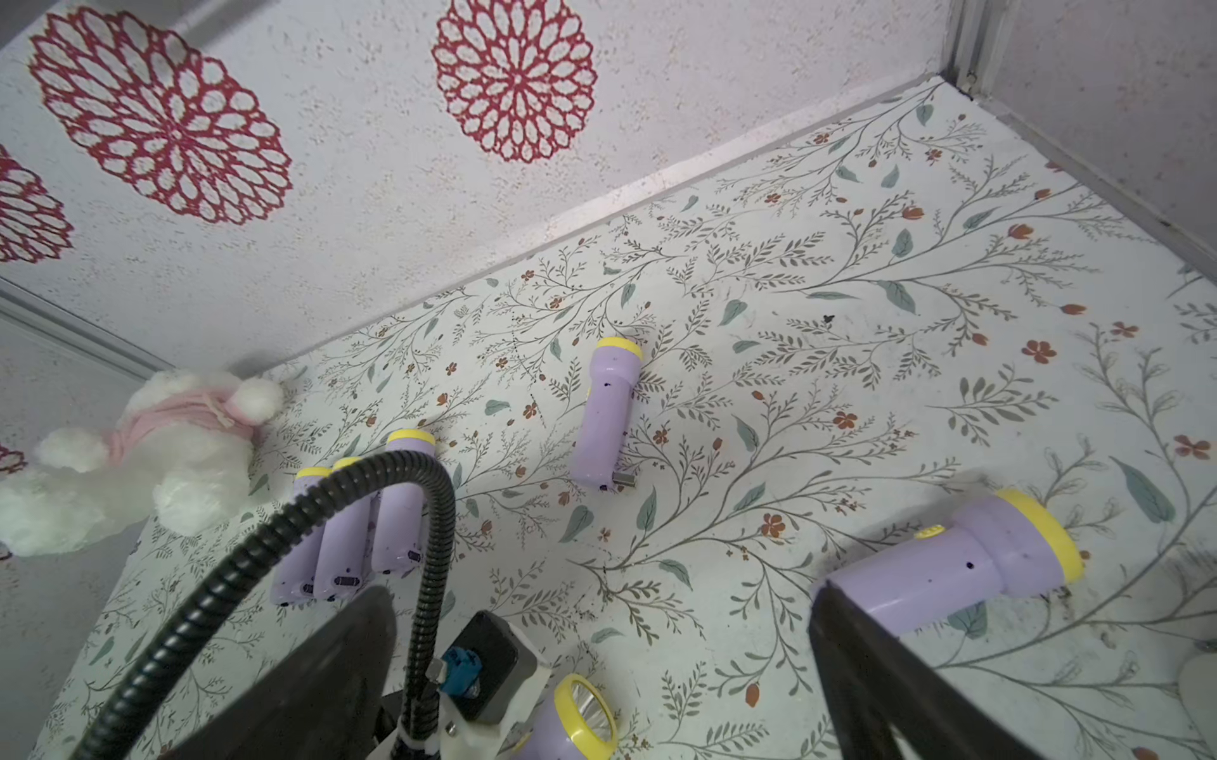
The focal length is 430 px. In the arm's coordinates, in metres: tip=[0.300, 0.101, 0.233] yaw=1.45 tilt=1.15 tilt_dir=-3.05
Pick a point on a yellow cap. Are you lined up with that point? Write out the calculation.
Yellow cap: pixel (1033, 510)
Spot straight below the gripper: (756, 679)
Offset right in the picture ~ 0.153 m
Offset up in the picture ~ 0.063 m
Picture right, in the arm's axes = (cos(yaw), sin(yaw)) = (cos(1.45), sin(1.45)) = (0.121, 0.993)
Picture up, in the arm's axes = (-sin(yaw), cos(yaw)) = (-0.993, 0.121)
Move = offset right * picture right + offset up * picture up = 0.153 * (0.121, 0.993) + 0.063 * (-0.993, 0.121) = (-0.044, 0.160) m
Target = tip + move = (0.300, 0.101) + (-0.044, 0.160) = (0.256, 0.261) m
Distance to move = sqrt((-0.044)**2 + 0.160**2) = 0.166 m
Lined up (within 0.02 m)? 0.166 >= 0.02, so no
